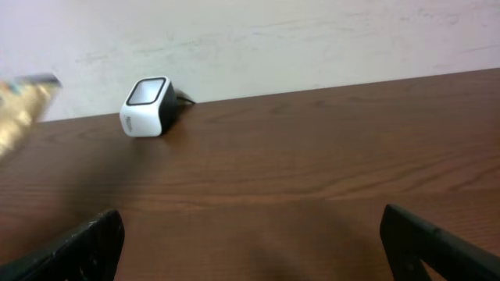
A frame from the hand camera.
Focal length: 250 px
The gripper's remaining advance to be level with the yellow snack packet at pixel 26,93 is 17.5 cm.
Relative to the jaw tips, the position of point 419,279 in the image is lower.
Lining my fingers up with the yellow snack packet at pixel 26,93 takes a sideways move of 22.3 cm to the left.
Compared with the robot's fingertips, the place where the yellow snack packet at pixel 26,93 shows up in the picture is higher.
